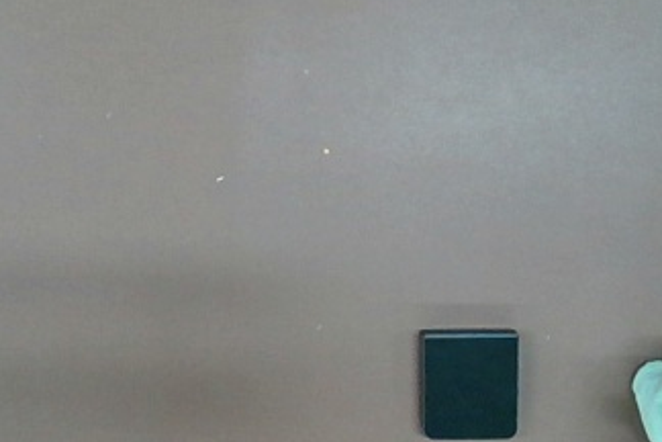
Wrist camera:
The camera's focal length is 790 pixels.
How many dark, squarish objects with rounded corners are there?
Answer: There is one dark, squarish object with rounded corners.
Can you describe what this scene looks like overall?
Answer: A mostly bare, greyish-brown surface fills the view, with a few tiny pale specks scattered on it. Near the bottom is a dark, flat, squarish object, and part of a pale green item shows at the right edge.
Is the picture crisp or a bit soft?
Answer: A bit soft and grainy
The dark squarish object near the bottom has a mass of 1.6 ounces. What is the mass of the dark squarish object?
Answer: Its mass is 1.6 ounces.
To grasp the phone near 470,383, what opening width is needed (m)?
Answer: 0.074
